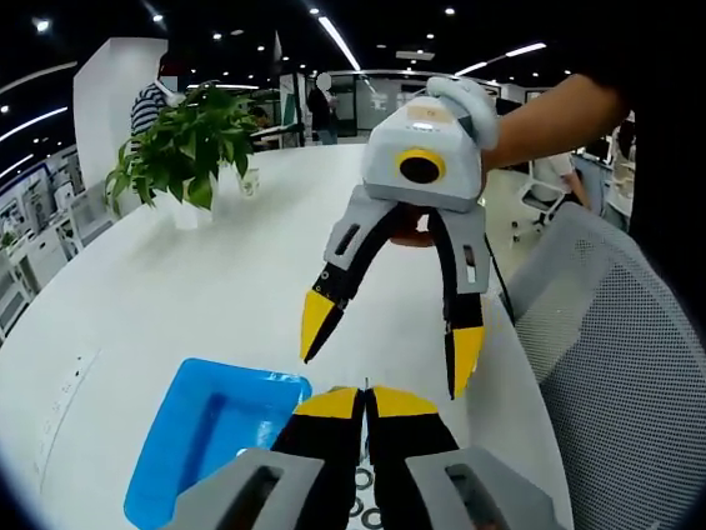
Question: I want to know how far the surface at (471, 255) is from the camera. Give it in inches. Reply in plain English.
Answer: 6.4 inches from the camera.

Question: Compute the depth of the surface at (526, 216) in camera coordinates. Give it in inches. Reply in plain English.
Answer: Approximately 97.4 inches.

Question: Where along the depth axis is the surface at (340, 168), counting from the camera? Give it in inches. Reply in plain English.
Answer: Roughly 38.1 inches.

Question: How far from the camera would you say the surface at (416, 258) is? Give it in inches. Reply in plain English.
Answer: Roughly 16.3 inches from the viewpoint.

Question: Is the surface at (501, 393) or the surface at (165, 426) the nearer one? Reply in plain English.
Answer: It's the surface at (165, 426).

Question: How far back from the lens is the surface at (387, 84)? Give it in inches. Reply in plain English.
Answer: Somewhere near 191.5 inches.

Question: Compute the norm of the vector from the surface at (416, 258) to the surface at (340, 168). Give it in inches. Reply in plain English.
Answer: Somewhere around 26.7 inches.

